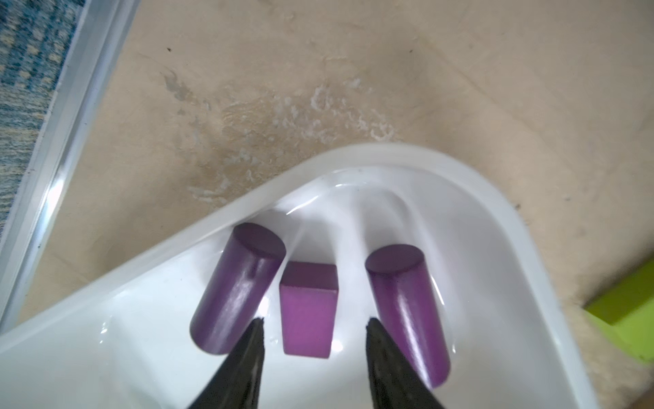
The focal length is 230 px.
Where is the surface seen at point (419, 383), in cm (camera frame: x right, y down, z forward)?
(2.8, 4.7, 6.2)

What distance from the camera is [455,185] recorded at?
0.200 feet

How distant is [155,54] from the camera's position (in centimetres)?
12.4

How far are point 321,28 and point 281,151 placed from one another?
2.45 inches

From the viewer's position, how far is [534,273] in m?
0.063

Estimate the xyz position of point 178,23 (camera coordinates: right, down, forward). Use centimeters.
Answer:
(-7.3, -8.7, 12.1)

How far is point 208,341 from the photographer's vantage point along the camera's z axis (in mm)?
115

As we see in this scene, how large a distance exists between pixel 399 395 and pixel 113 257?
173 mm

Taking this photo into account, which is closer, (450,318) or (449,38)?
(449,38)

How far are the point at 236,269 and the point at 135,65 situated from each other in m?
0.119

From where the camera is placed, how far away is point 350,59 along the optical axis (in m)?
0.119

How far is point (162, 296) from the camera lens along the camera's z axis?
0.145 m

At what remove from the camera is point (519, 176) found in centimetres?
12.2

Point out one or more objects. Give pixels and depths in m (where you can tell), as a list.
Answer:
- purple bar (307, 311): 0.117 m
- bin (353, 152)

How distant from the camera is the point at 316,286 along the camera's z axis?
4.45 inches

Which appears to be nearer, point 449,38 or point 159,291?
point 449,38

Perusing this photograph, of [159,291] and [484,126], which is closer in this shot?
[484,126]
